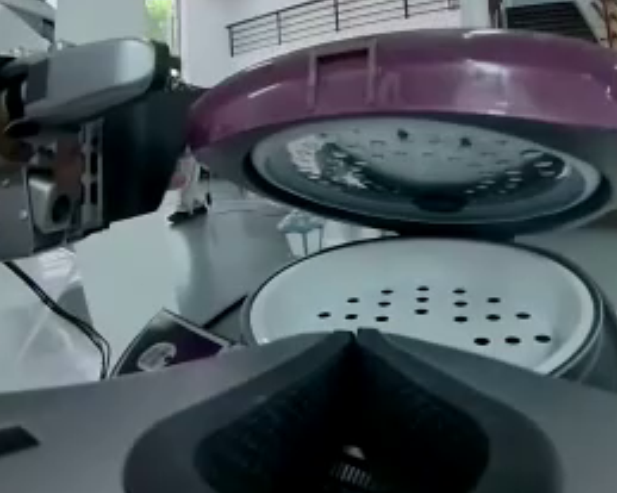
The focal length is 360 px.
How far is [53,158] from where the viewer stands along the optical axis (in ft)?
0.640

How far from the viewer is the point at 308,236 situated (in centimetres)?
62.0

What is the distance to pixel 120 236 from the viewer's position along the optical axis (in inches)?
47.28

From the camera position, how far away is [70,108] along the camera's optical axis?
0.481ft

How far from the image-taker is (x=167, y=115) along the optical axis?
0.720 feet

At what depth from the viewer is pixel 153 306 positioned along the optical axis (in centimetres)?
134.8

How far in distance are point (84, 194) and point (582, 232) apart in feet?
8.714

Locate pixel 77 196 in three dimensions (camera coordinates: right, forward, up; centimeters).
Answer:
(-15.0, 21.7, 2.6)

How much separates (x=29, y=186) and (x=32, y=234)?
0.085 ft

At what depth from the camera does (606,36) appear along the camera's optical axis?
286.4 cm

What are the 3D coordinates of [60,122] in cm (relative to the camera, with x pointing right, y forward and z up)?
(-13.2, 16.6, 5.8)

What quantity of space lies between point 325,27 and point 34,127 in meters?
7.707

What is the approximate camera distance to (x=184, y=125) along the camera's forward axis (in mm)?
224
